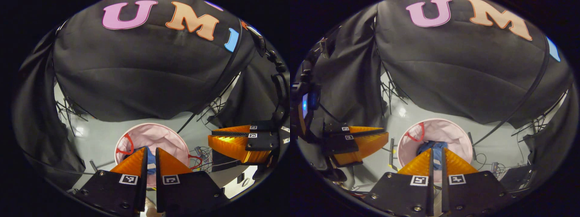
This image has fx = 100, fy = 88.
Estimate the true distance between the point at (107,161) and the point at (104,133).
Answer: Around 34.4 cm, point to point.
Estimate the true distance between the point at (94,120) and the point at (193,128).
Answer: Around 121.2 cm, point to point.
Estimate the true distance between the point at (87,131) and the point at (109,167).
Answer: Around 52.9 cm, point to point.
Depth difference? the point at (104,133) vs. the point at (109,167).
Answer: Just about 22.5 cm.
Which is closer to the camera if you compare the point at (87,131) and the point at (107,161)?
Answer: I'd say the point at (107,161).
